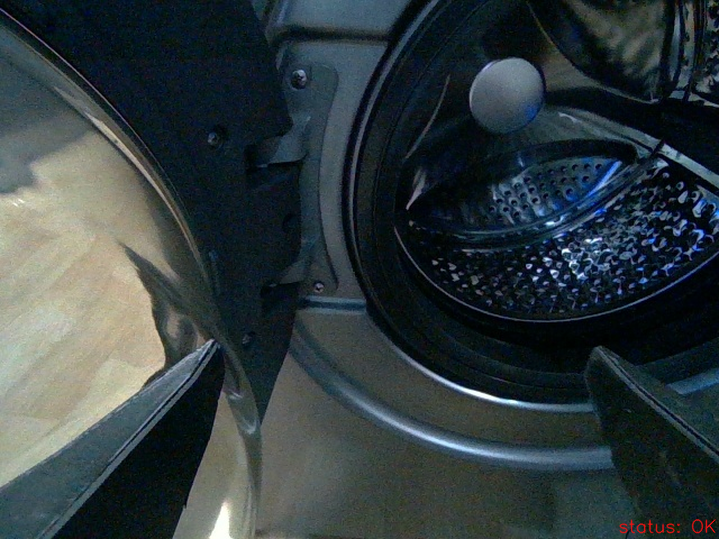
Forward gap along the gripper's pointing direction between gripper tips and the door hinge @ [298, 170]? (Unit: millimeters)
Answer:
199
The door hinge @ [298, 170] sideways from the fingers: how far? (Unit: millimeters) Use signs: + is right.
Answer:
-48
